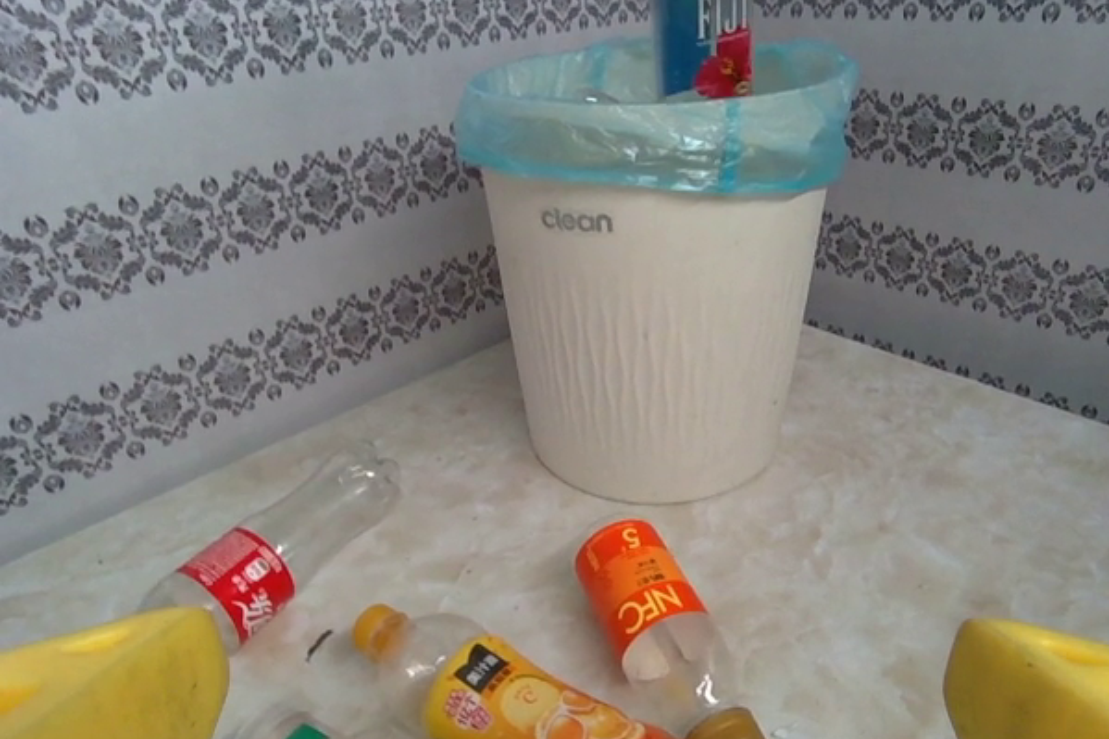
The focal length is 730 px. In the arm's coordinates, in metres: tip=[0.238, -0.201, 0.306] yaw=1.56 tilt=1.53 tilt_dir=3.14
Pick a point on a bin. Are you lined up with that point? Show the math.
Bin: at (648, 360)
Where the gripper would land if lowered vertically: below the picture
Error right in the picture ≈ 0.034 m
Error up in the picture ≈ 0.369 m
Picture right, in the arm's axes = (cos(yaw), sin(yaw)) = (cos(1.56), sin(1.56)) = (0.011, 1.000)
Picture up, in the arm's axes = (-sin(yaw), cos(yaw)) = (-1.000, 0.011)
Move = error right · picture right + error up · picture up = 0.034 · (0.011, 1.000) + 0.369 · (-1.000, 0.011) = (-0.369, 0.038) m
Goal = tip + move = (0.238, -0.201) + (-0.369, 0.038) = (-0.131, -0.163) m
Length of the move = √((-0.369)² + 0.038²) = 0.371 m
Lined up (within 0.02 m)? 0.371 ≥ 0.02, so no
